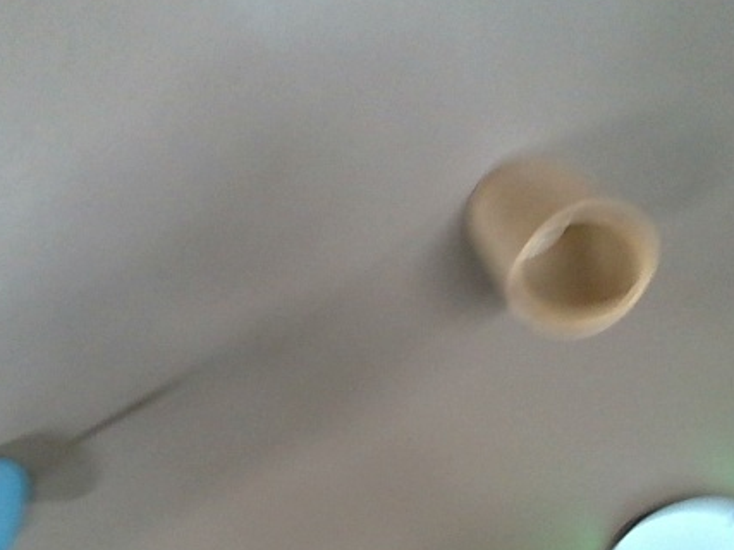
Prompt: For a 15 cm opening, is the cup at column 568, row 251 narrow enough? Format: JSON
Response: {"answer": true}

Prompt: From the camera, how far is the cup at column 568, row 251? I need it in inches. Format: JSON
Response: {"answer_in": 18.8}

